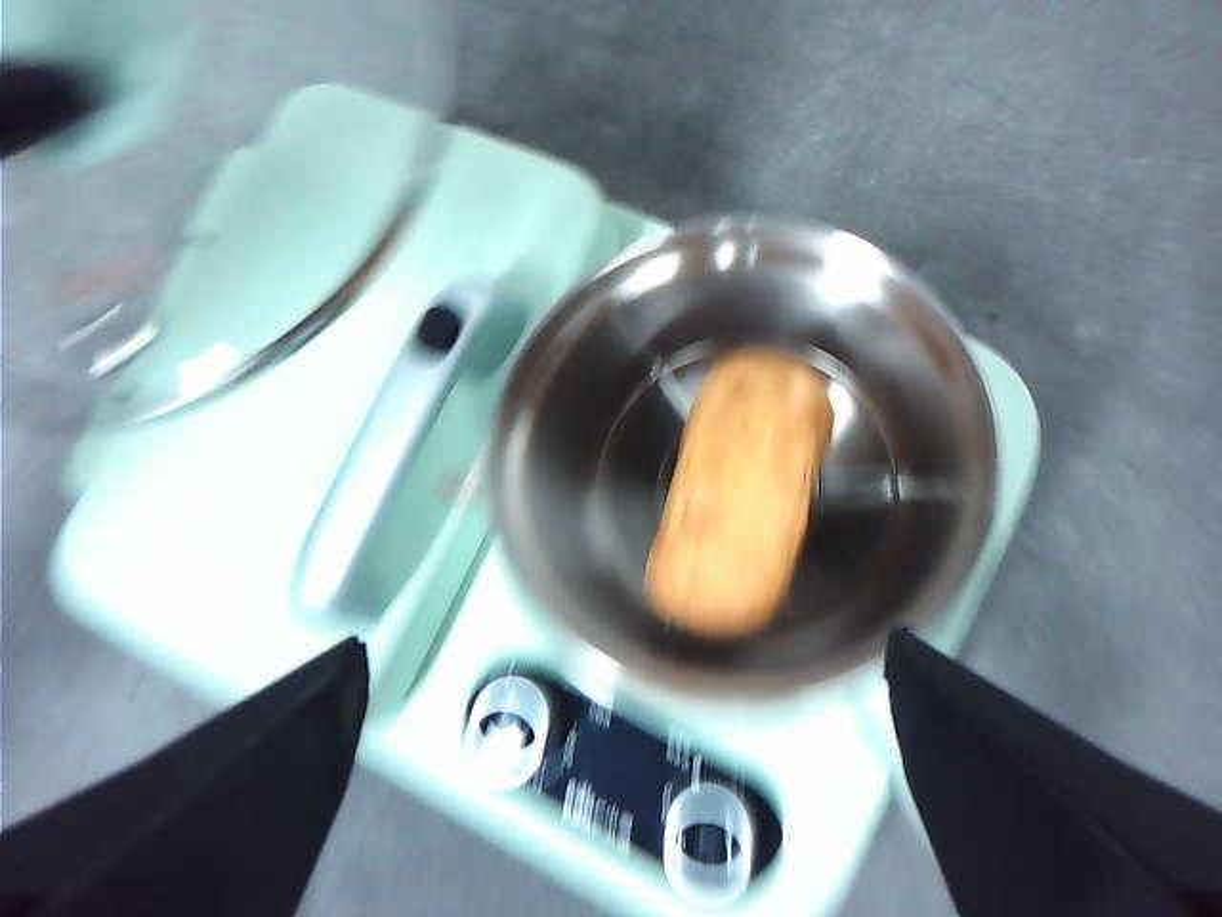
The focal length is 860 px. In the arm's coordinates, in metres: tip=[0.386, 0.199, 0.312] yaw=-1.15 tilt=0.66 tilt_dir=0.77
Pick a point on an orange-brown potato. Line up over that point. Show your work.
Orange-brown potato: pixel (734, 491)
Where the gripper would land: (746, 668)
Gap right in the picture ≈ -0.002 m
Gap up in the picture ≈ 0.051 m
Picture right, in the arm's axes = (cos(yaw), sin(yaw)) = (cos(-1.15), sin(-1.15)) = (0.408, -0.913)
Picture up, in the arm's axes = (-sin(yaw), cos(yaw)) = (0.913, 0.408)
Move = gap right · picture right + gap up · picture up = -0.002 · (0.408, -0.913) + 0.051 · (0.913, 0.408) = (0.046, 0.023) m
Target = tip + move = (0.386, 0.199) + (0.046, 0.023) = (0.432, 0.222) m
Length of the move = √(0.046² + 0.023²) = 0.051 m
Lined up to begin with (within 0.02 m)? 0.051 ≥ 0.02, so no
